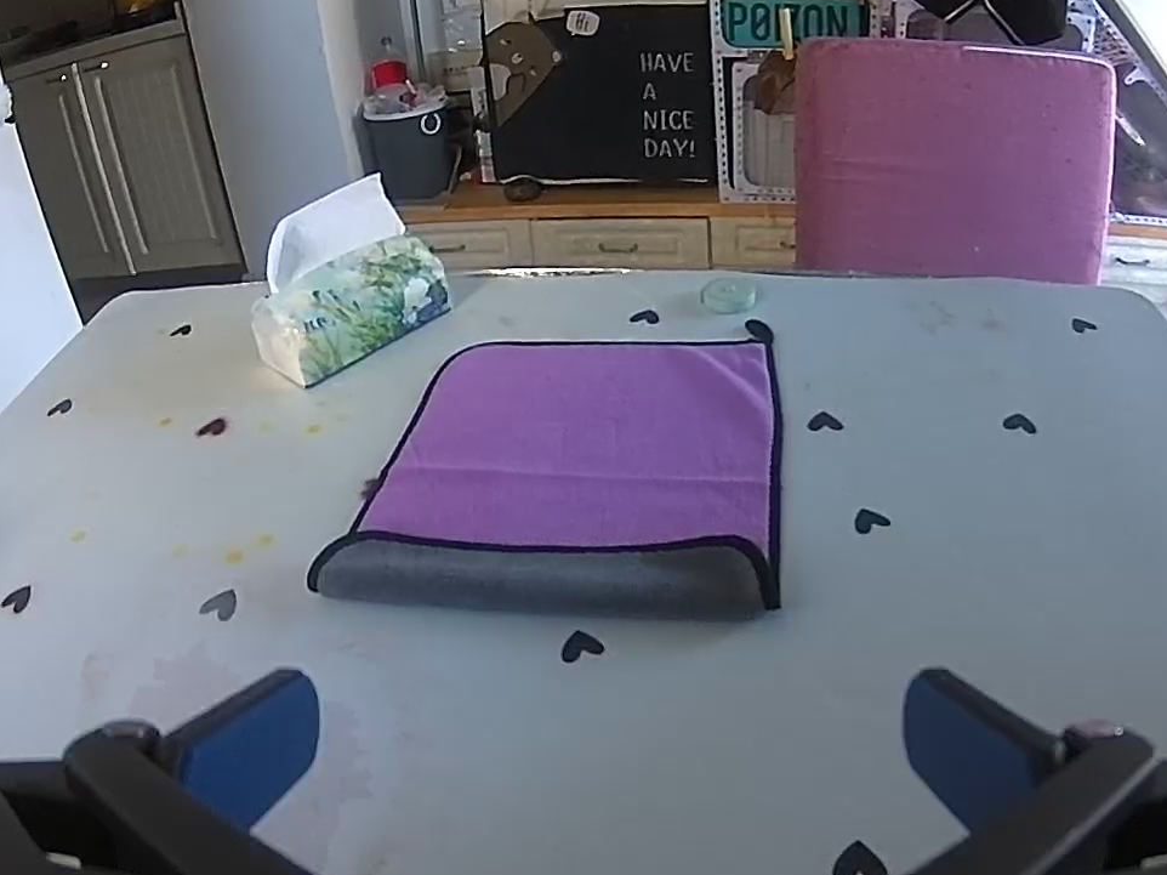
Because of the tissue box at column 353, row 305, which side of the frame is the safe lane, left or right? right
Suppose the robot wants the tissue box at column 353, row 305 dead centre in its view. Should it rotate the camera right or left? left
